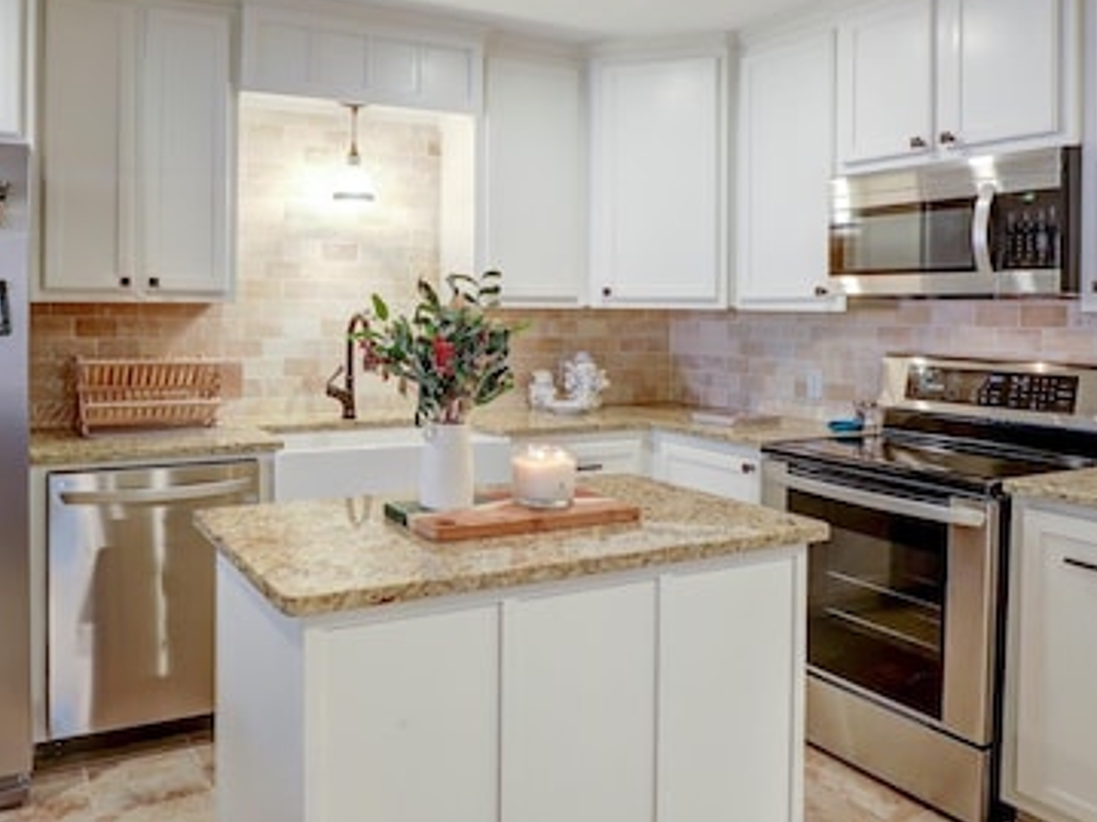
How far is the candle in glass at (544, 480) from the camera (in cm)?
194.1
